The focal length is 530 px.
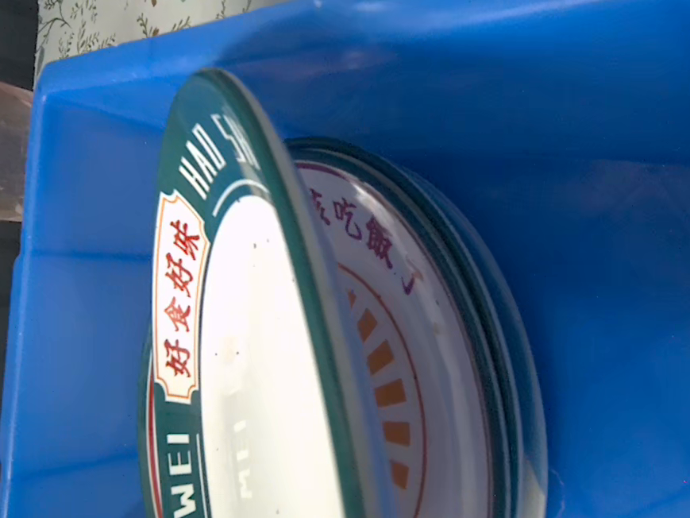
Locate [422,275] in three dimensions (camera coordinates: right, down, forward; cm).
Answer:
(2.0, 0.4, 13.4)

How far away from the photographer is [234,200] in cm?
15.9

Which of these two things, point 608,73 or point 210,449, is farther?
point 210,449

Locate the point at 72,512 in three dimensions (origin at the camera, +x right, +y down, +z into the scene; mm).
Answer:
(-128, 114, 270)

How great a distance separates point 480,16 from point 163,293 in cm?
16.6

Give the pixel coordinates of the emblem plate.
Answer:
(408, 315)

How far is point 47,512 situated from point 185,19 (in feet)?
0.897

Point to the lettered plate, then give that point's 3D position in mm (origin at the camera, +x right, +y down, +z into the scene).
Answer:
[275,422], at (-21, 49, 173)

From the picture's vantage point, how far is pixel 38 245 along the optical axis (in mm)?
248

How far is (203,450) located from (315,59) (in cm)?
15.1

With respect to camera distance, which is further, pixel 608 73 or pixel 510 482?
pixel 510 482

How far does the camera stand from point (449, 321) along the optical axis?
13.2 centimetres

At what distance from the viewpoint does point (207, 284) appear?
0.644 feet

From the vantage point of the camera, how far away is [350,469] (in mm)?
66

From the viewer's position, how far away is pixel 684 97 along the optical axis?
101mm

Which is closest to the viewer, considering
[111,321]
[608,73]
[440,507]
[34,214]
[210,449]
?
[608,73]

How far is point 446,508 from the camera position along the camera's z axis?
4.88 inches

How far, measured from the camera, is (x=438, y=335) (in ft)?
0.426

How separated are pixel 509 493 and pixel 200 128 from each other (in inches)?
4.71
